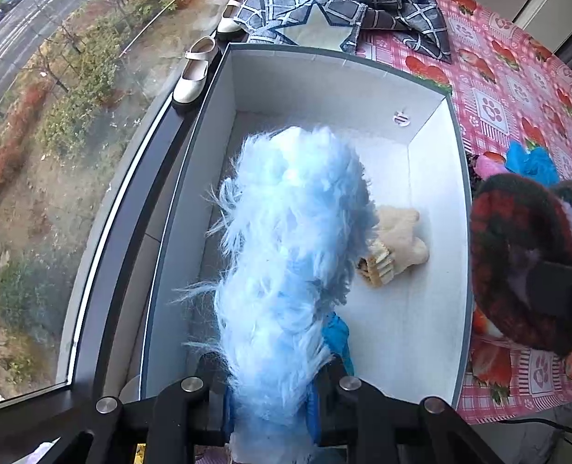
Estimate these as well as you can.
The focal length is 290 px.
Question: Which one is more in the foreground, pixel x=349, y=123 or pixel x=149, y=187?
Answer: The closer one is pixel x=349, y=123.

